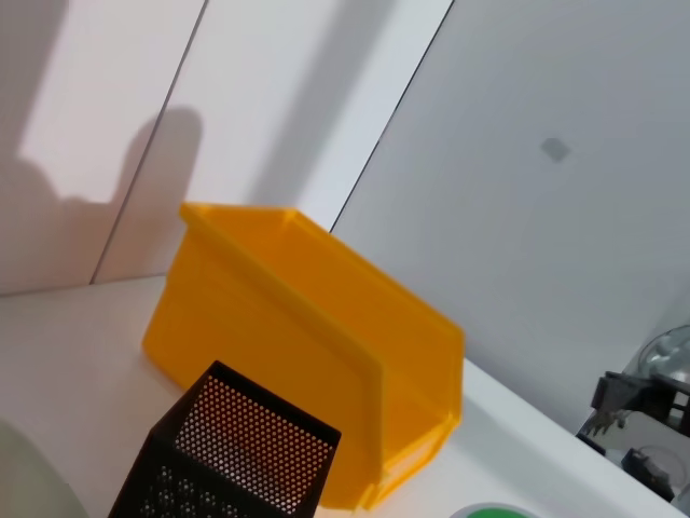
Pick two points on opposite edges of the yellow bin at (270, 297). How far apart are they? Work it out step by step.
True size ≈ 23.3 cm
Edge pixels: (175, 259), (438, 451)
Size in pixels = √((438 − 175)² + (451 − 259)²) = 326 px
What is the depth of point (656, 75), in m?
0.710
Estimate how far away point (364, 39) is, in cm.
66.9
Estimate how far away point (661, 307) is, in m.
0.747
